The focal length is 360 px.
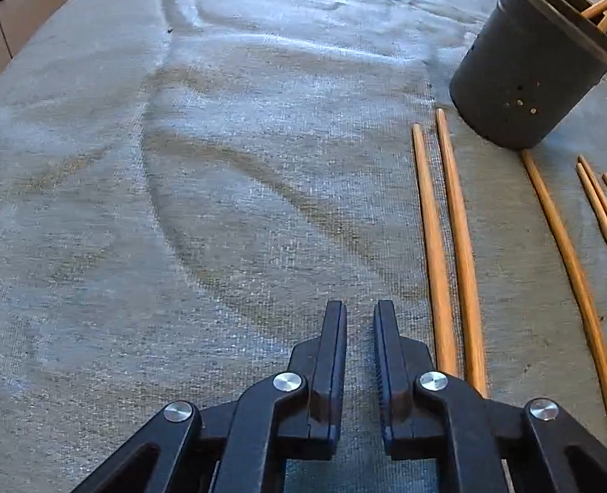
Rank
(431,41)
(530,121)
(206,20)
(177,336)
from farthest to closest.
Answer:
(431,41) → (206,20) → (530,121) → (177,336)

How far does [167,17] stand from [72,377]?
227 millimetres

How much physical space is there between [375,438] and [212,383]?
0.198 feet

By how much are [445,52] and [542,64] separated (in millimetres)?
111

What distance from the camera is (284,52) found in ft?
0.644

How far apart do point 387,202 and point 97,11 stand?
0.863ft

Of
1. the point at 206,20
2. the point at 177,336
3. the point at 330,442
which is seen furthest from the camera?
the point at 206,20

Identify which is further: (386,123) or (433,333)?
(386,123)

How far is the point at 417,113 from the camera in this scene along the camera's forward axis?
0.189m

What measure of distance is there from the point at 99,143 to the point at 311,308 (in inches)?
5.02

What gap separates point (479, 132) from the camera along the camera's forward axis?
191 millimetres

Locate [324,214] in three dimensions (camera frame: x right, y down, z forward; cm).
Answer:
(0.9, -1.4, 15.1)

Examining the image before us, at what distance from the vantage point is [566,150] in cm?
20.5

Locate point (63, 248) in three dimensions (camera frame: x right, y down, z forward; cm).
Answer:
(-10.2, 0.3, 12.6)

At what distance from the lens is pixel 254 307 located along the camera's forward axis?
13.0 cm

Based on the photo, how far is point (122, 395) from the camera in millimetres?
107

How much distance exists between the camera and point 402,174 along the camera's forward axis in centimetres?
16.7

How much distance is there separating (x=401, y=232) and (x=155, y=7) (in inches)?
9.43

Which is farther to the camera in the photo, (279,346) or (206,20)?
(206,20)

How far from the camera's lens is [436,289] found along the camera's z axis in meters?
0.141

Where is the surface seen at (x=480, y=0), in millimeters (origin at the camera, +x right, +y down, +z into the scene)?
(197, -290, 306)

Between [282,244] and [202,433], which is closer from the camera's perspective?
[202,433]

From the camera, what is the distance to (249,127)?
166 mm
